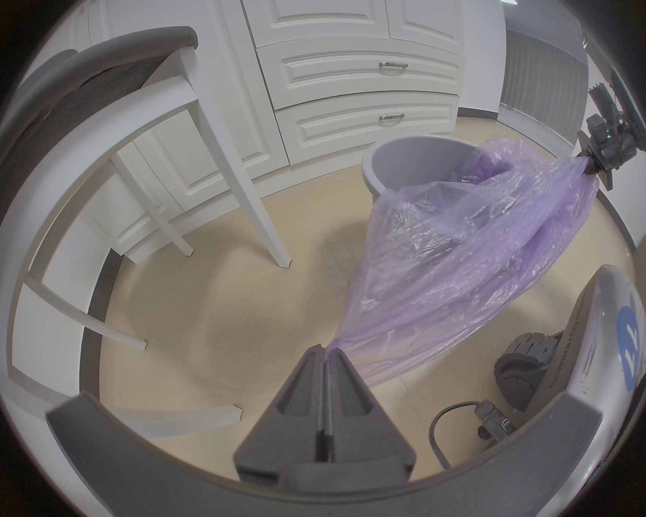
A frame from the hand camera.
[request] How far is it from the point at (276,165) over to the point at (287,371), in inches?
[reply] Roughly 22.3 in
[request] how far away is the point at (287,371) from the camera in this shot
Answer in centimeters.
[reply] Roughly 27.4 cm
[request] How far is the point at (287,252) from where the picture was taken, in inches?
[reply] Roughly 15.3 in
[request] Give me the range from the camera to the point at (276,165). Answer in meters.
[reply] Roughly 0.518 m
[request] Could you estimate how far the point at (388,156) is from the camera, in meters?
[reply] Roughly 0.204 m
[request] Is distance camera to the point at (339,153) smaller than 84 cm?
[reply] Yes
